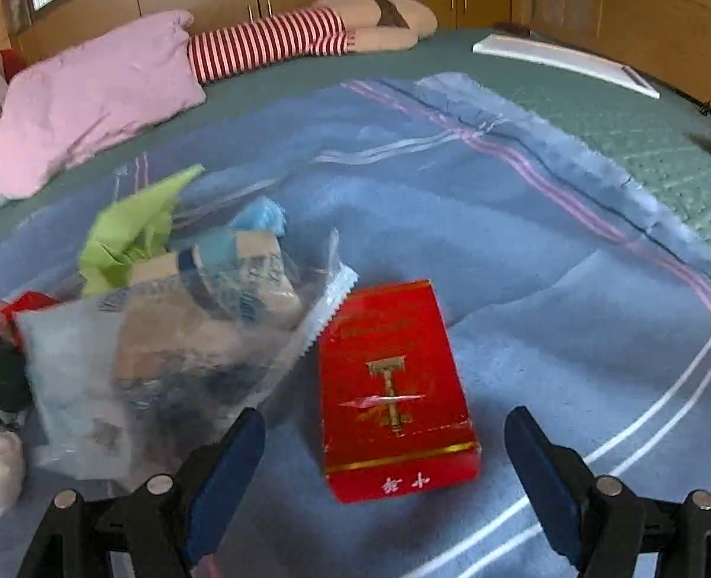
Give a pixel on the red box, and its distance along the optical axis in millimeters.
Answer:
[394,385], 136 millimeters

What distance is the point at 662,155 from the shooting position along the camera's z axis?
0.331m

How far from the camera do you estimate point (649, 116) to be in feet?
1.452

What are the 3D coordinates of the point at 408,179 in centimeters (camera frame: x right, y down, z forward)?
(4.2, -8.9, 28.2)

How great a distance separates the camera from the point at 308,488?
0.432 feet

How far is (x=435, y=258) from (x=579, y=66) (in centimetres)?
89.8

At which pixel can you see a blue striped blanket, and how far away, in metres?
[516,244], 0.217 metres

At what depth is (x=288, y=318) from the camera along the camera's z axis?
16.0 cm

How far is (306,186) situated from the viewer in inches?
11.07

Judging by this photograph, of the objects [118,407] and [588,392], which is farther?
[588,392]

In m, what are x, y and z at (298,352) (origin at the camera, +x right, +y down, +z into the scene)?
(-0.025, 0.027, 0.153)

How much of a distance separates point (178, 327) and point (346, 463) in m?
0.092

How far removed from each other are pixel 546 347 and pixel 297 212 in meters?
0.189

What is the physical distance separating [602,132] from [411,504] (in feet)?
1.598

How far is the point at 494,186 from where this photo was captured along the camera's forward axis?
267mm

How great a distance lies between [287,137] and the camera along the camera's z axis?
1.222 ft

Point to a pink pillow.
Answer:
(96,95)

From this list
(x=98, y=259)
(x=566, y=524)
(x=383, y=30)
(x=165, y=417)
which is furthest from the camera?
(x=383, y=30)

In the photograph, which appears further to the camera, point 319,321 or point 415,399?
point 319,321

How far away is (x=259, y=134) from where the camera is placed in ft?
1.309
